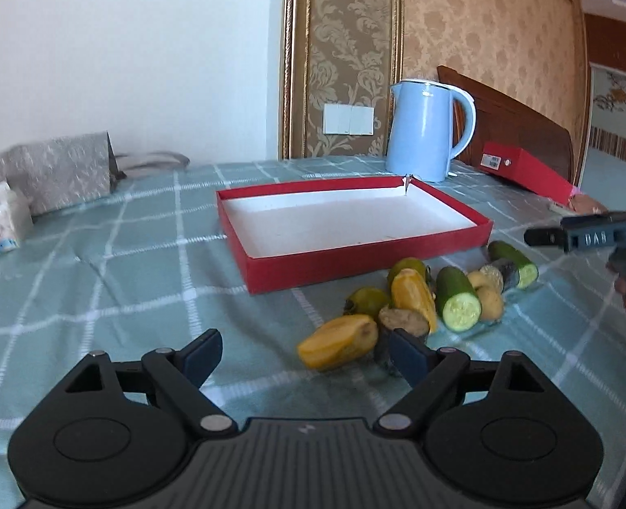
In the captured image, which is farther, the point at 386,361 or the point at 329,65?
the point at 329,65

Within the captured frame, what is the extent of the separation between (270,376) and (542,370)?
0.205m

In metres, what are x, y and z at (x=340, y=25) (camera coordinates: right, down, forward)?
(0.082, -0.652, 0.684)

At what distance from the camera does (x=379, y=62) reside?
31.10 inches

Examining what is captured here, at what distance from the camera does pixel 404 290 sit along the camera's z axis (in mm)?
202

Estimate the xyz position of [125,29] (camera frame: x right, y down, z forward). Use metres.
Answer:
(-0.480, -0.588, 0.513)

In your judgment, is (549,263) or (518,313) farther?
(549,263)

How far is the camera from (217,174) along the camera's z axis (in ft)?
1.892

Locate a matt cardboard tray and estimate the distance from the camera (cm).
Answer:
[367,255], 27.3 cm

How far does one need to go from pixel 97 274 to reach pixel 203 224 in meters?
0.151

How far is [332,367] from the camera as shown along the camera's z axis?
0.175 m

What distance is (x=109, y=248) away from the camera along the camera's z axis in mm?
299

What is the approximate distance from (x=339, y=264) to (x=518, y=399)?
209 millimetres

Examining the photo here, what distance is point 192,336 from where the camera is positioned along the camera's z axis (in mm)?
198

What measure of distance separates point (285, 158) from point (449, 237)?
578 millimetres

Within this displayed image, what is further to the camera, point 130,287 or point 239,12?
point 239,12

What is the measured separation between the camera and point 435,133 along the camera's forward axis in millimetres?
605

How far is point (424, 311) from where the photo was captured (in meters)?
0.194
